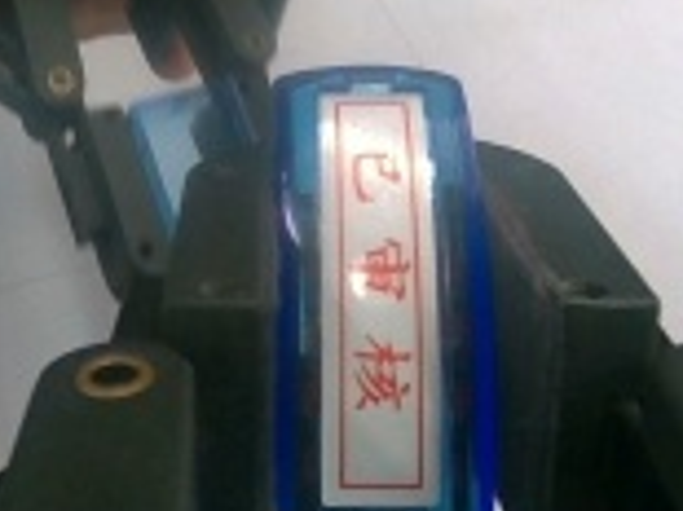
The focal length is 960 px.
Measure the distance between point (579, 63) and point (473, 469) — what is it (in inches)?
13.87

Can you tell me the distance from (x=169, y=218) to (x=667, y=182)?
243mm

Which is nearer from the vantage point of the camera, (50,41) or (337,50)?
(50,41)

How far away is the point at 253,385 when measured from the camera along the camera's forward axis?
2.97 inches

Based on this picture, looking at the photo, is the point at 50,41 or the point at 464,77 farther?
the point at 464,77

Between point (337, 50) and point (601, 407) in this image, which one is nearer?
point (601, 407)

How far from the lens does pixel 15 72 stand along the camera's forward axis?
177 millimetres

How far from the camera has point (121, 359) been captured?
0.072 metres

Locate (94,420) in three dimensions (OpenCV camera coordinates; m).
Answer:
(-0.017, 0.011, 0.065)

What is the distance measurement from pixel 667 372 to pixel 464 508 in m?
0.021

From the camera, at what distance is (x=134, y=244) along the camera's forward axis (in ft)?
0.561

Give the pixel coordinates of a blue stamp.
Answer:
(376, 306)

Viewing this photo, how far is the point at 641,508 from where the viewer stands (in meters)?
0.076

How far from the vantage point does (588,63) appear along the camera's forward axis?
0.410 m

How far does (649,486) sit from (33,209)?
32.3 centimetres

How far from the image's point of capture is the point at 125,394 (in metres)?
0.068

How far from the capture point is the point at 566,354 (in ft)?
0.245

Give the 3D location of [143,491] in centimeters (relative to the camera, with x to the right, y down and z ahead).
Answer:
(-1.2, 1.4, 5.9)
